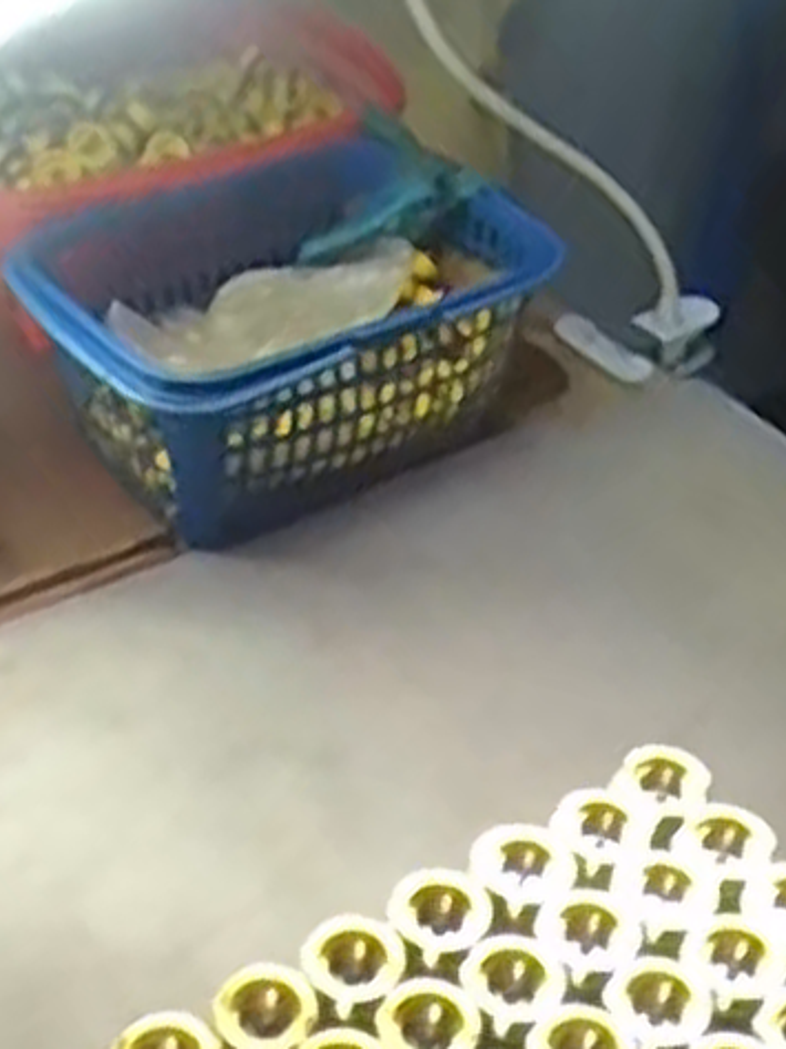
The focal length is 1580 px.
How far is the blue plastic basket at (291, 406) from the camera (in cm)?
82.4
